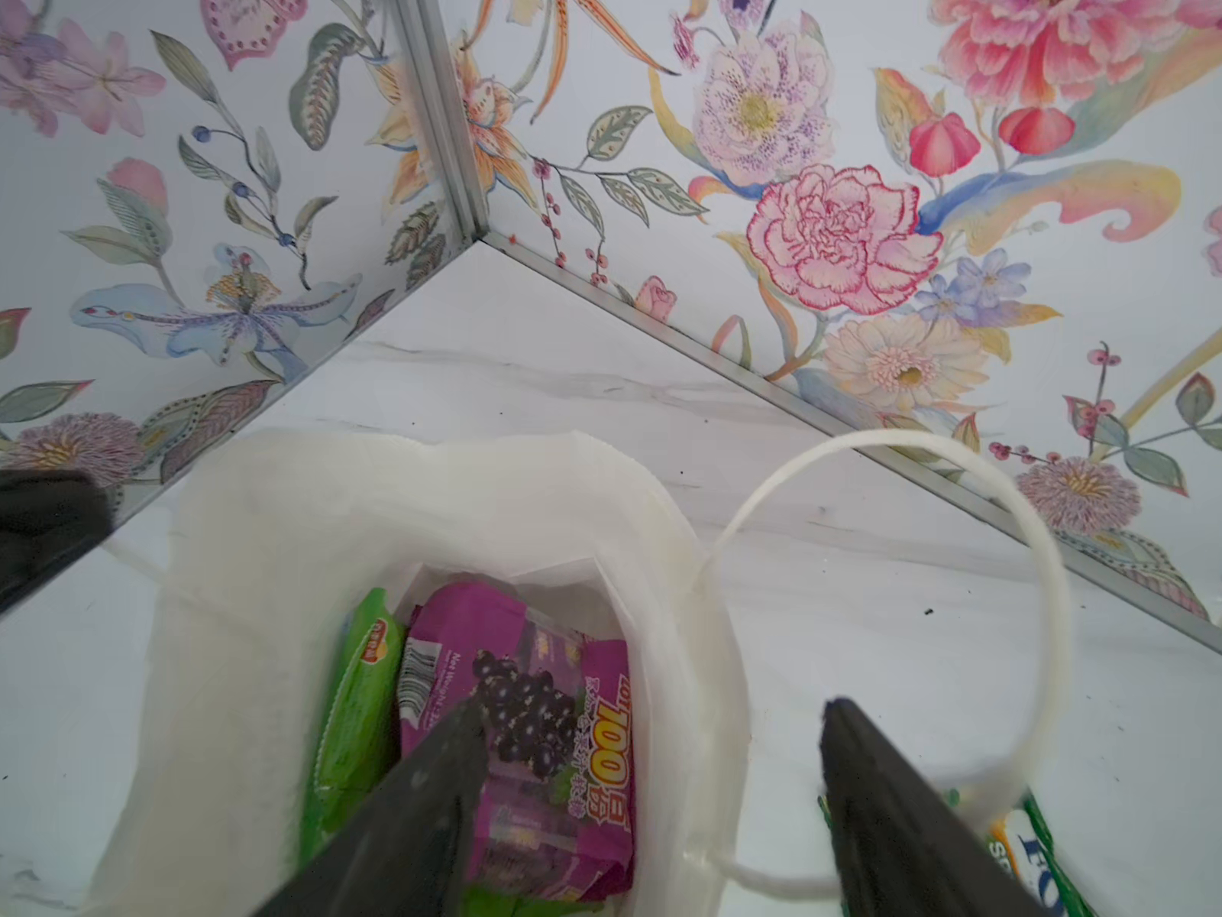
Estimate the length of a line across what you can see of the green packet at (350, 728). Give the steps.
True size ≈ 3.7 cm
Endpoints: (323, 722), (398, 740)
Apparent size = √((398 − 323)² + (740 − 722)²) = 77 px
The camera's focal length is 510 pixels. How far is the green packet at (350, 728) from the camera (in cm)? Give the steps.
Depth = focal length × true size / apparent size = 510 × 3.7 / 77 = 24.5 cm
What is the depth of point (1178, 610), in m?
0.463
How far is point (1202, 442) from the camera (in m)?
0.388
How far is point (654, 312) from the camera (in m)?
0.603
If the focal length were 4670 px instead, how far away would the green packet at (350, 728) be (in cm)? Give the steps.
Depth = focal length × true size / apparent size = 4670 × 3.7 / 77 = 224.4 cm
